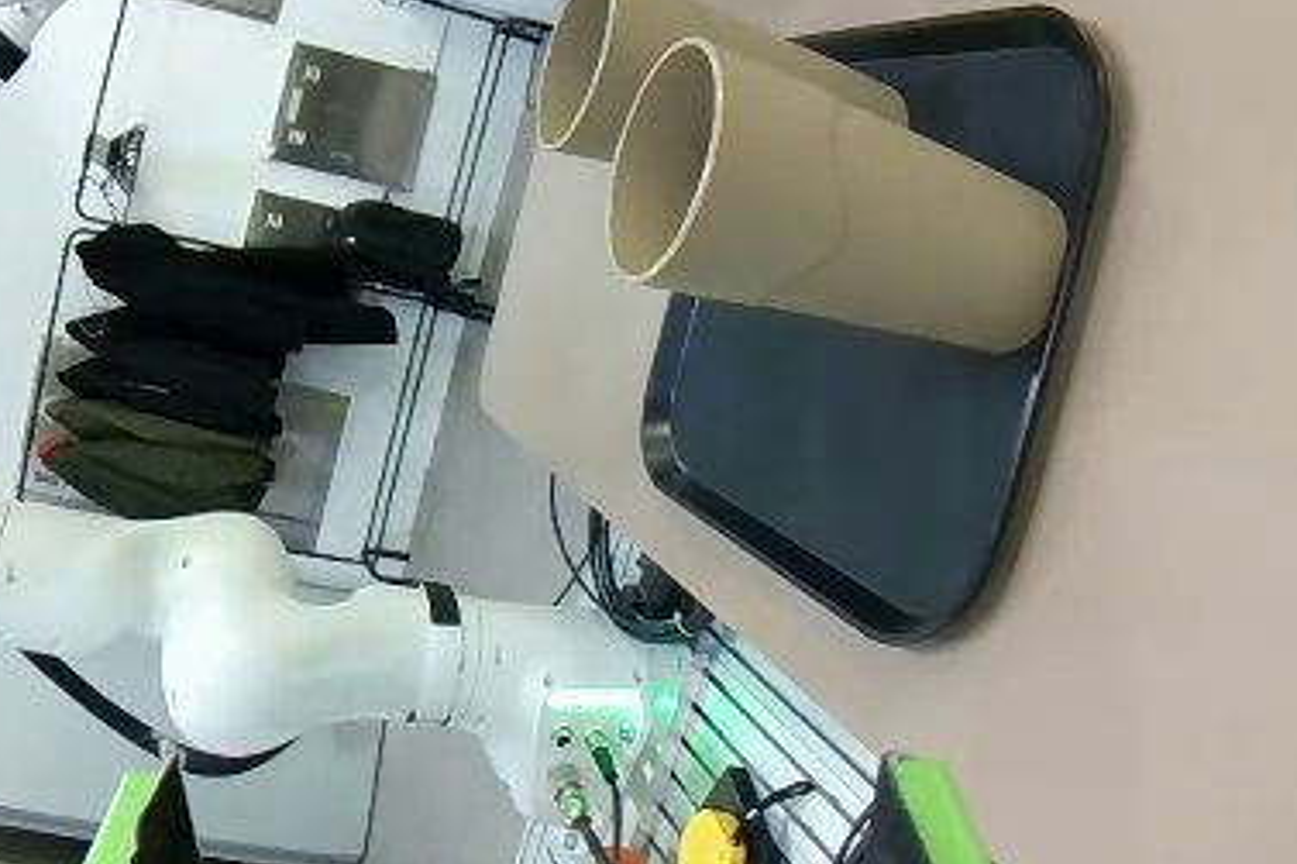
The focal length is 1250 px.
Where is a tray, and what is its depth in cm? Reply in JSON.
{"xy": [858, 456], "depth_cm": 55.0}
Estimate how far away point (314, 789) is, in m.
4.556
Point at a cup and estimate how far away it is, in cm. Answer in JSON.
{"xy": [765, 194], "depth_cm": 38.3}
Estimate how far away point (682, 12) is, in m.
0.505
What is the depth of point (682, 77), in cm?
42.5
